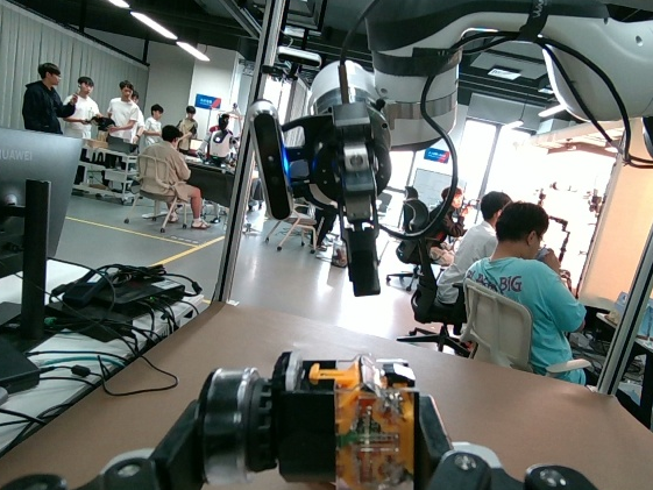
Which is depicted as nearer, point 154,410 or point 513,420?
point 154,410

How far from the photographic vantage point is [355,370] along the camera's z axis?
151 millimetres

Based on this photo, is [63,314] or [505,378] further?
[505,378]

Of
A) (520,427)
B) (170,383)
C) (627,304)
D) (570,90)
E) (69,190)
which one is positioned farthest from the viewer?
(627,304)

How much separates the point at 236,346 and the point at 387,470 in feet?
3.527

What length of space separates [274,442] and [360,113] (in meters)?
0.296

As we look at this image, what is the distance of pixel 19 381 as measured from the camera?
0.802 meters

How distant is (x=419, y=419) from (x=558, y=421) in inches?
46.66

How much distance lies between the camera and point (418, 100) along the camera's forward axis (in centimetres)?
45.0

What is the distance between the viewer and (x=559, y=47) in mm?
411

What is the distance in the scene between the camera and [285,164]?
400mm

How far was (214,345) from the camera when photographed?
45.02 inches

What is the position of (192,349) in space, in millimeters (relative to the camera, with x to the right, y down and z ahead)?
(-322, 253, 1095)

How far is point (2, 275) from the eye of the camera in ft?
3.183

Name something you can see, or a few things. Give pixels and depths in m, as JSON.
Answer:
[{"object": "switch", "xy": [355, 423], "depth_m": 0.134}]

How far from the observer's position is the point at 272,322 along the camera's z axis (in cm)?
139.0

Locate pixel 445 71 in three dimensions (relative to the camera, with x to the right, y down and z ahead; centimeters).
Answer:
(11.5, -16.8, 43.1)

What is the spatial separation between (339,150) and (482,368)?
1.200 meters
